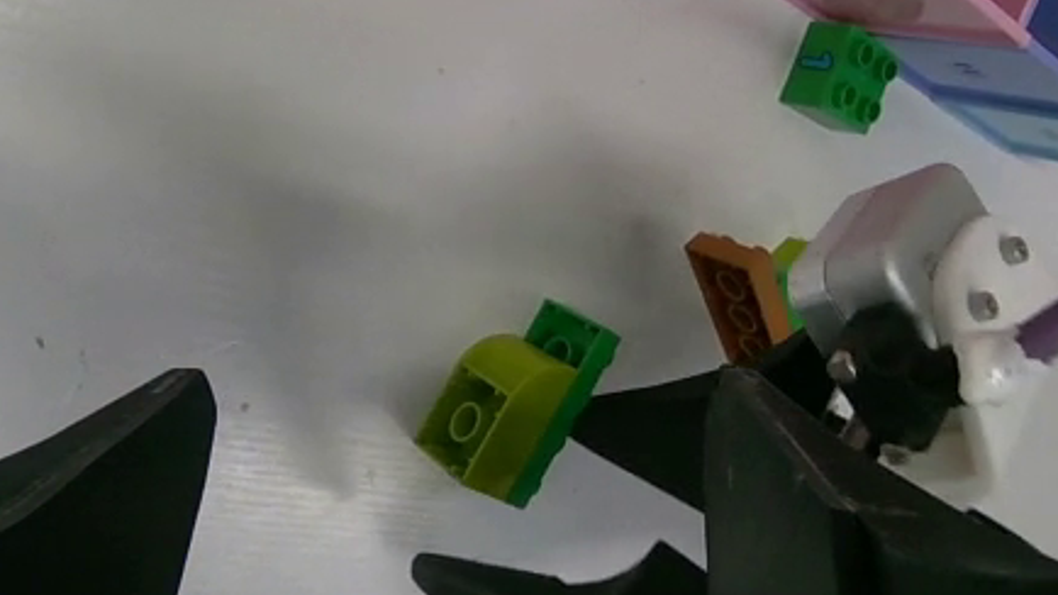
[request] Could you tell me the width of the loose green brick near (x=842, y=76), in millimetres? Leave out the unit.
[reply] 37
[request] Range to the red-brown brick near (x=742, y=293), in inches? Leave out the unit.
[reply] 13.6
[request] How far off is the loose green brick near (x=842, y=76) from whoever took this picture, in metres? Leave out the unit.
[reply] 0.342
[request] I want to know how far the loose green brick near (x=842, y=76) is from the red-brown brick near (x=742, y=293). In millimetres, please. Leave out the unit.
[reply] 85
